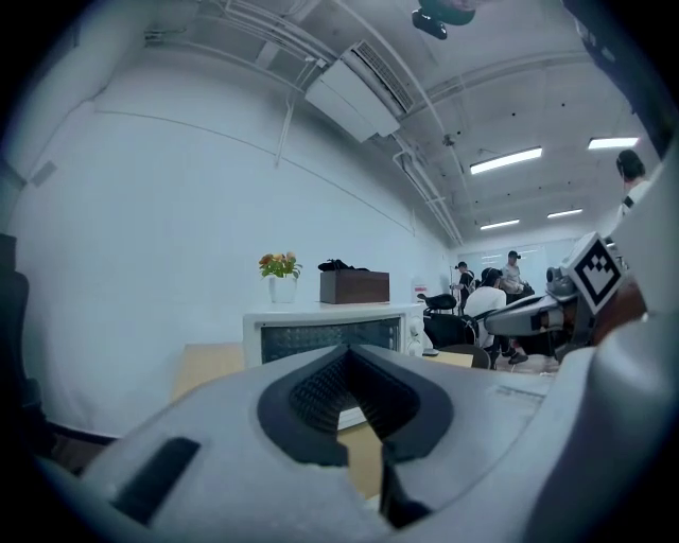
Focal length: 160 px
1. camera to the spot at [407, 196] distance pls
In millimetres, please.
Approximately 3019 mm.
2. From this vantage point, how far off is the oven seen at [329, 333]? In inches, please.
12.4 in from the camera.
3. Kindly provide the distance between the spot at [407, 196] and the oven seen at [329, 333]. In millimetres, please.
Best guess: 3428 mm.
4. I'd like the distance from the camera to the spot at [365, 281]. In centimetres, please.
It's roughly 47.6 cm from the lens.
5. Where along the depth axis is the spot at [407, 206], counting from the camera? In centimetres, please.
It's 291.6 cm away.
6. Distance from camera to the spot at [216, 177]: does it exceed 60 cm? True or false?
True
